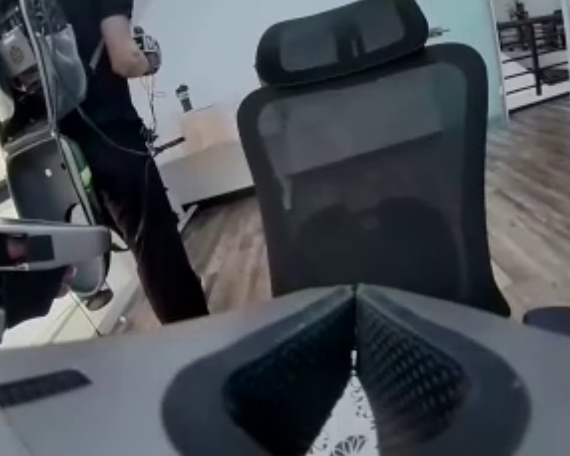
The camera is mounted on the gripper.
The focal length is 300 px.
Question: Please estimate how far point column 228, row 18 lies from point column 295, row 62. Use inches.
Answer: 77.2 inches

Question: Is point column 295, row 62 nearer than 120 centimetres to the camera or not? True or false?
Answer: true

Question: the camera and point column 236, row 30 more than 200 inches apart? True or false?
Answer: false

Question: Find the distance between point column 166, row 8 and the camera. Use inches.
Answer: 78.2 inches

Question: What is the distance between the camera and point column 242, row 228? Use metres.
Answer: 2.361 metres

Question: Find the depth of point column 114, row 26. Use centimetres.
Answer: 68.9 centimetres

